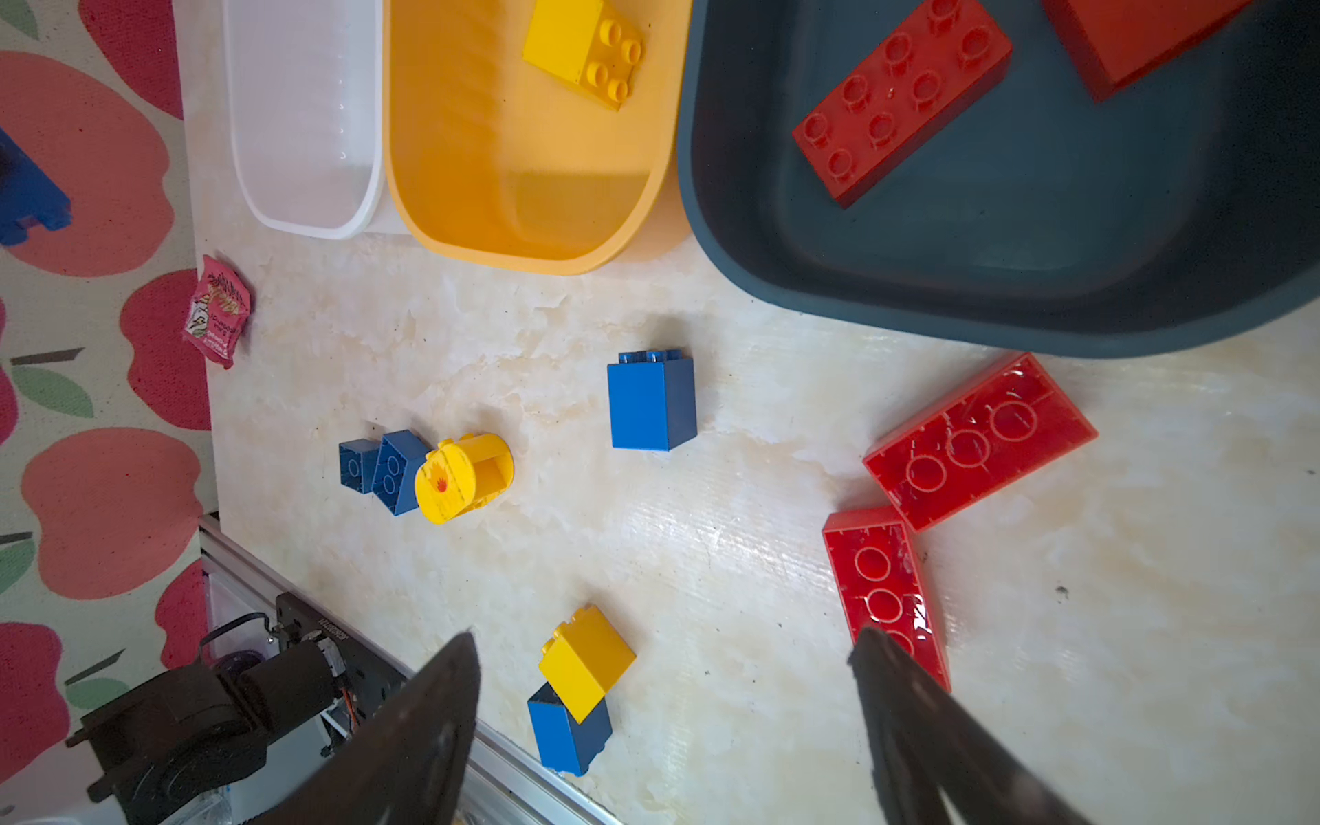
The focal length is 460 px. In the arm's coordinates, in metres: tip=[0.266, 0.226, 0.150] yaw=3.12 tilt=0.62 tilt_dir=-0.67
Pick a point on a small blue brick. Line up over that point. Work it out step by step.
Small blue brick: at (570, 743)
Going straight down, the gripper lands at: (807, 481)
Error right in the image ≈ -0.121 m
Error up in the image ≈ -0.154 m
Image right, in the arm's axes = (cos(yaw), sin(yaw)) = (cos(3.12), sin(3.12)) = (-1.000, 0.022)
Image up, in the arm's axes = (-sin(yaw), cos(yaw)) = (-0.022, -1.000)
Move = error right × image right + error up × image up = -0.121 × (-1.000, 0.022) + (-0.154) × (-0.022, -1.000) = (0.124, 0.151) m
Target = tip + move = (0.266, 0.226) + (0.124, 0.151) = (0.390, 0.377) m
Length of the move = √(0.124² + 0.151²) = 0.195 m
Lined up before moving (within 0.02 m)? 0.195 ≥ 0.02, so no
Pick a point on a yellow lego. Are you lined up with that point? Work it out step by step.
Yellow lego: at (584, 44)
Going straight down, the gripper lands at: (807, 481)
Error right in the image ≈ -0.092 m
Error up in the image ≈ 0.181 m
Image right, in the arm's axes = (cos(yaw), sin(yaw)) = (cos(3.12), sin(3.12)) = (-1.000, 0.022)
Image up, in the arm's axes = (-sin(yaw), cos(yaw)) = (-0.022, -1.000)
Move = error right × image right + error up × image up = -0.092 × (-1.000, 0.022) + 0.181 × (-0.022, -1.000) = (0.088, -0.183) m
Target = tip + move = (0.266, 0.226) + (0.088, -0.183) = (0.354, 0.043) m
Length of the move = √(0.088² + (-0.183)²) = 0.203 m
Lined up (within 0.02 m)? 0.203 ≥ 0.02, so no
